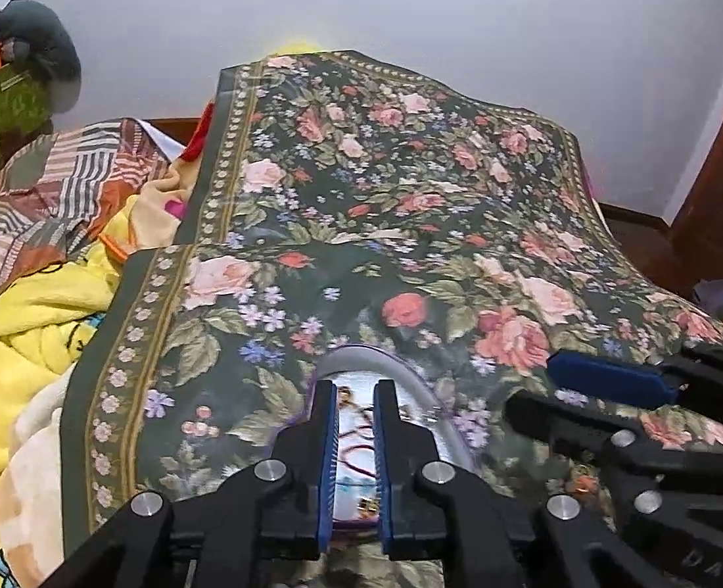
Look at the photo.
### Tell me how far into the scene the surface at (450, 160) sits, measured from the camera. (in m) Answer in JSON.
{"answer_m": 0.595}

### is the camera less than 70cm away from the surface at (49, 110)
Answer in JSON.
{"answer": false}

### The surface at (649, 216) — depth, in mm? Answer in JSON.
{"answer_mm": 1891}

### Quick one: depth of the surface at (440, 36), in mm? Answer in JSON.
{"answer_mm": 1206}

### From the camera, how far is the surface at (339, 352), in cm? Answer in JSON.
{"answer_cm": 21.0}

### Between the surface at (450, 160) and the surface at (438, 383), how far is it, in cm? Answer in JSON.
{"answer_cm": 45.3}

